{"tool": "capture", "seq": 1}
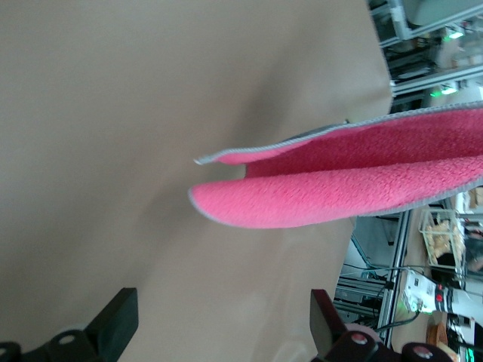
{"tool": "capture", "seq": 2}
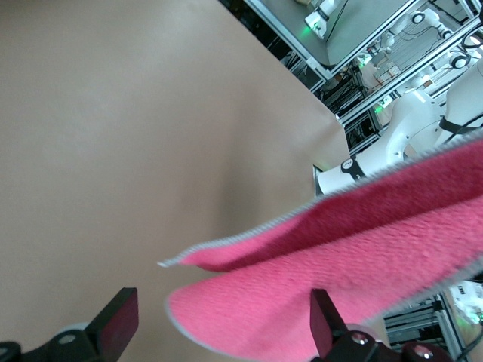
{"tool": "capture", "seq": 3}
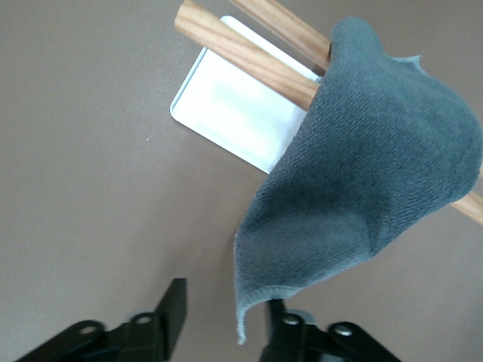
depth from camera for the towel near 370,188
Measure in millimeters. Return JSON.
{"estimate_mm": 150}
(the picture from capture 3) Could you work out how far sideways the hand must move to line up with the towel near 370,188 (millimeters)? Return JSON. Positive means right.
{"right_mm": 75}
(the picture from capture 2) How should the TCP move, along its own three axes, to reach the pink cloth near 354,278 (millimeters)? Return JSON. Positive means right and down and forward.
{"right_mm": 67, "down_mm": -16, "forward_mm": -16}
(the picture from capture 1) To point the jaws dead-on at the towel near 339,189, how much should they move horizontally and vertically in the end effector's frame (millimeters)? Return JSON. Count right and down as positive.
{"right_mm": 84, "down_mm": -52}
